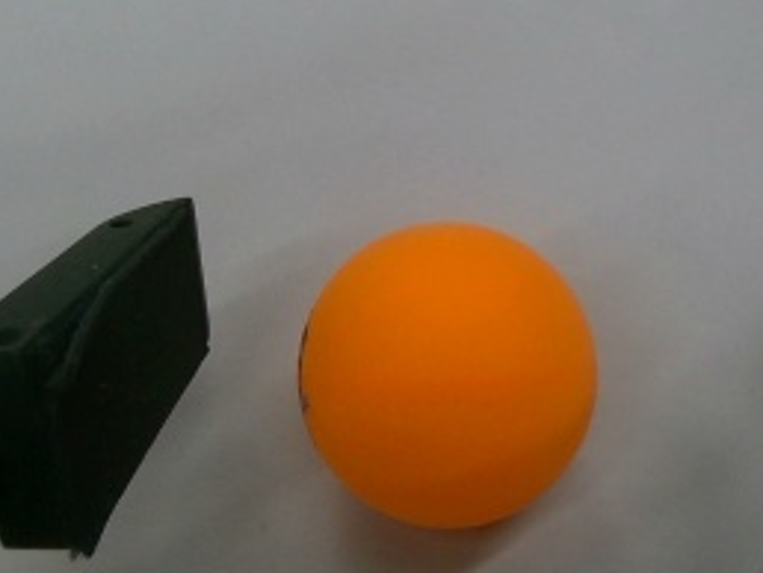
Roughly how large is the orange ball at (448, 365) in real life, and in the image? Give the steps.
Physical size ~ 3.9 cm
Opposite edges: (448, 222), (448, 527)
Apparent size = 527 - 222 = 305 px
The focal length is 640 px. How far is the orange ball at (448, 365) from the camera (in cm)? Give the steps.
Depth = focal length * physical size / apparent size = 640 * 3.9 / 305 = 8.2 cm
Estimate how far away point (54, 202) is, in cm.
12.0
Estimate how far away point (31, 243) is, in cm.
11.5
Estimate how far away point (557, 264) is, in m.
0.122
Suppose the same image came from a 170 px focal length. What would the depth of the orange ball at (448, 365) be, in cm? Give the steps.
Depth = focal length * physical size / apparent size = 170 * 3.9 / 305 = 2.2 cm
